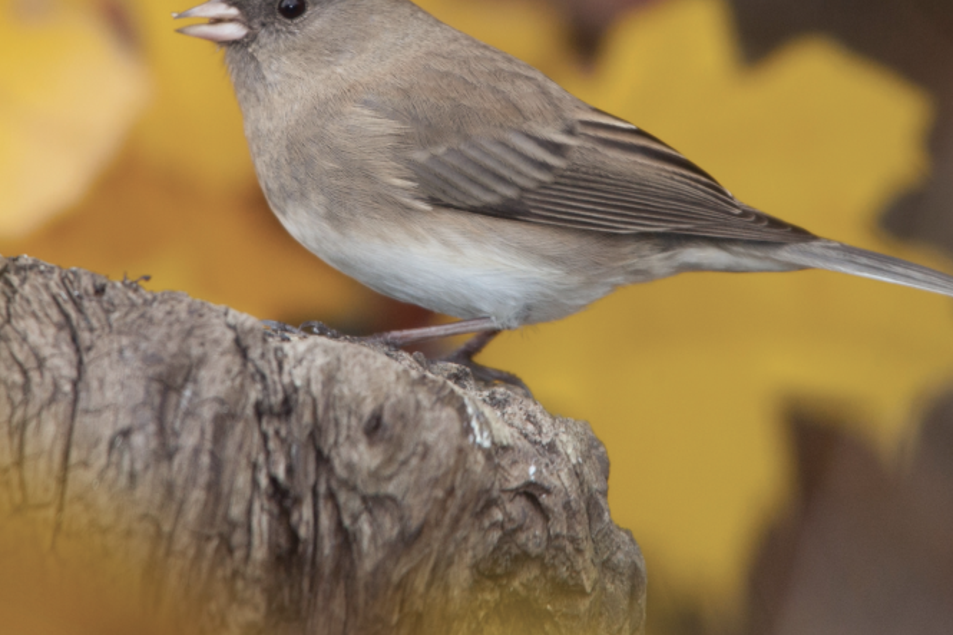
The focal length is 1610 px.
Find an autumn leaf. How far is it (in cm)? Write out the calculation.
Location: (751, 331)
Opposite edges: (695, 591), (800, 40)
Apparent span = sqrt((800 - 695)^2 + (591 - 40)^2) = 561 px
Real span ≈ 9.8 cm
Depth = focal length * real span / apparent span = 1610 * 9.8 / 561 = 28.1 cm
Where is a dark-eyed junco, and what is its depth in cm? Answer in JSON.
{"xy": [475, 162], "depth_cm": 27.2}
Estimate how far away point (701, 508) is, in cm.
27.7
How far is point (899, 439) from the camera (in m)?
0.30
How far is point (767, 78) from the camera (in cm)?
27.5
